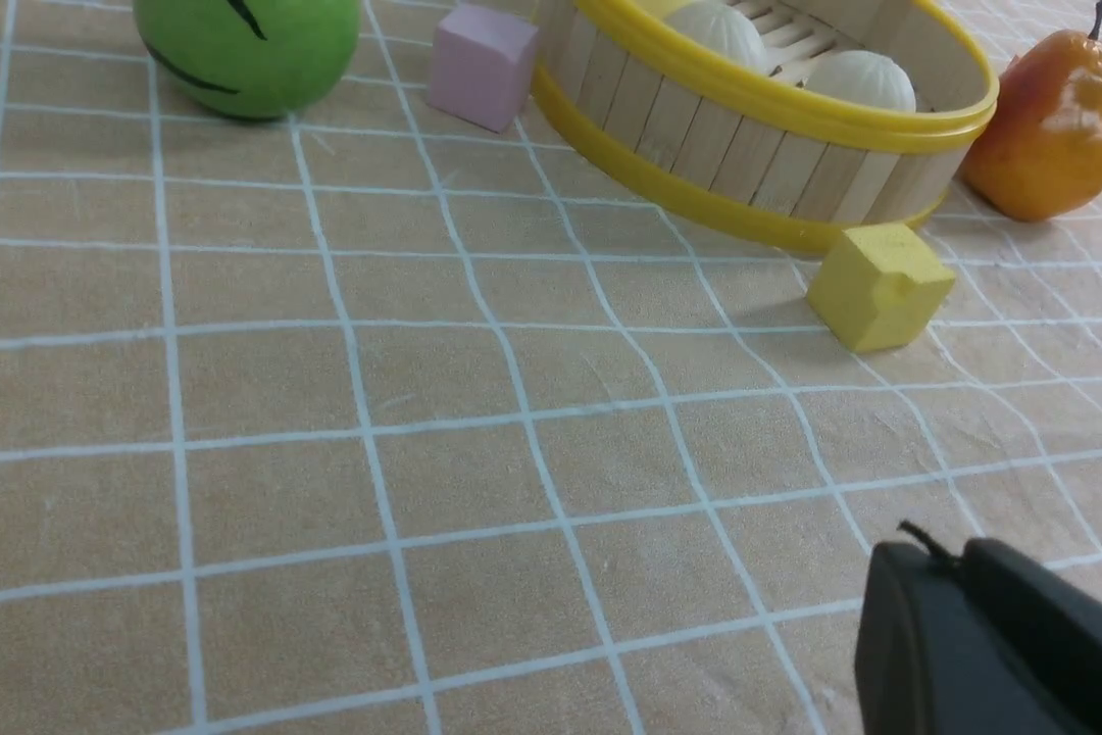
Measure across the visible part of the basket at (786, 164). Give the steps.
Real size ≈ 18.1 cm
Edges: (554, 127), (984, 127)
Apparent size = 984 - 554 = 430 px
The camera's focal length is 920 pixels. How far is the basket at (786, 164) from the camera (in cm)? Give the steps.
Distance from the camera = focal length * real size / apparent size = 920 * 18.1 / 430 = 38.7 cm
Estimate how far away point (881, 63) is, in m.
0.396
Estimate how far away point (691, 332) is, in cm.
33.2
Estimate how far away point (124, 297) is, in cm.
26.5
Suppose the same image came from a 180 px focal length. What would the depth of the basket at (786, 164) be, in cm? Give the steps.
Distance from the camera = focal length * real size / apparent size = 180 * 18.1 / 430 = 7.6 cm
